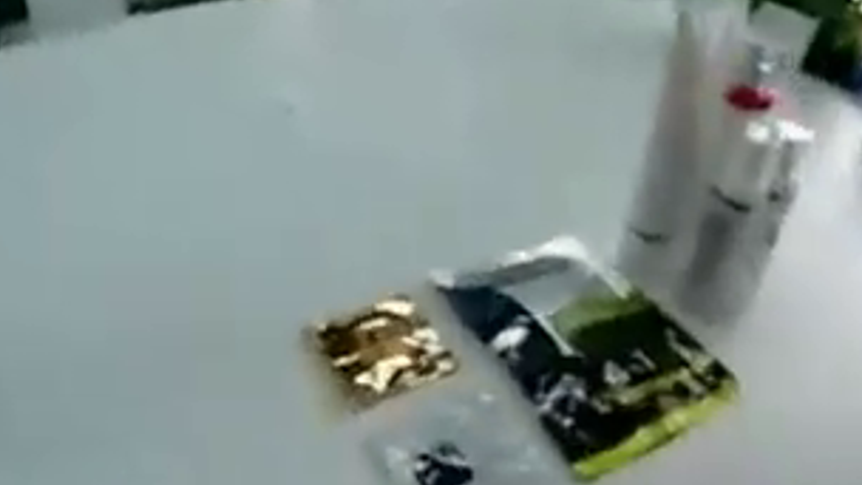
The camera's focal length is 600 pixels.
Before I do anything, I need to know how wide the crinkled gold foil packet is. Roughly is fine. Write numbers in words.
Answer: sixty-one millimetres
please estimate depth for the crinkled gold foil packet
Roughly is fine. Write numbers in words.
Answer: three hundred eleven millimetres
